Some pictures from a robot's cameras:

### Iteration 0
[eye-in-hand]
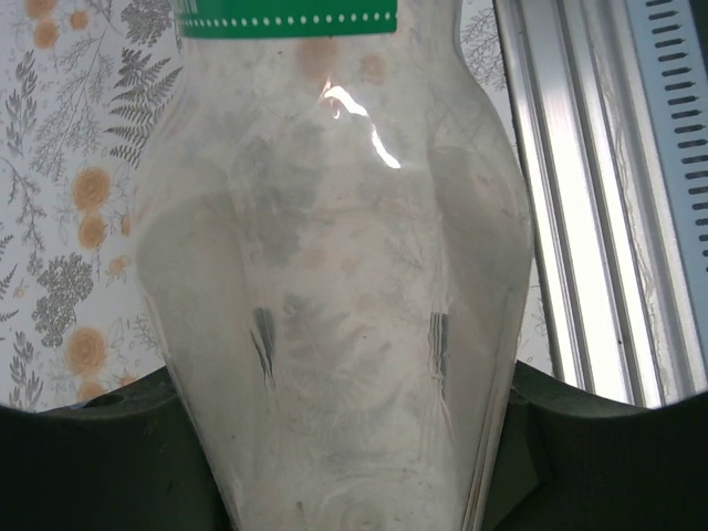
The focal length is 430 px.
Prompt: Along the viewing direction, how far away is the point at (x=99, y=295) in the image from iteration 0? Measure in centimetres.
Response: About 38.0 centimeters.

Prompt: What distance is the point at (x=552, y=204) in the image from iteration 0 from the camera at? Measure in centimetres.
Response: Around 31.5 centimeters.


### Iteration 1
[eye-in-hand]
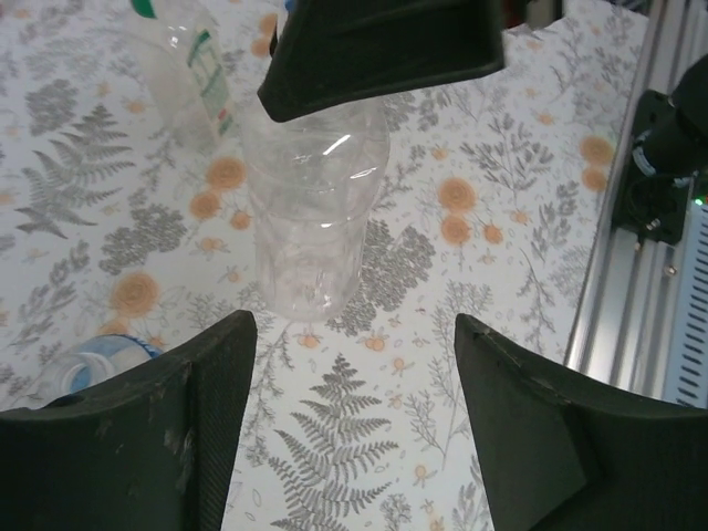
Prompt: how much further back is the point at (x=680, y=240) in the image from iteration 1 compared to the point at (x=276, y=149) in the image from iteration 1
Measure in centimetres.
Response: by 27.7 centimeters

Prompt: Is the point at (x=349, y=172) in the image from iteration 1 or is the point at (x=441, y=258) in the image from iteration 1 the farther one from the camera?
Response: The point at (x=441, y=258) in the image from iteration 1 lies farther out.

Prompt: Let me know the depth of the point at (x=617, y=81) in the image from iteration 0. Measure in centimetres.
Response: 31.6 centimeters, roughly.

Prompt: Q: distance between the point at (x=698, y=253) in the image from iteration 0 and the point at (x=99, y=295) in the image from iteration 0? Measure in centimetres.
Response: I'd say 46.9 centimeters.

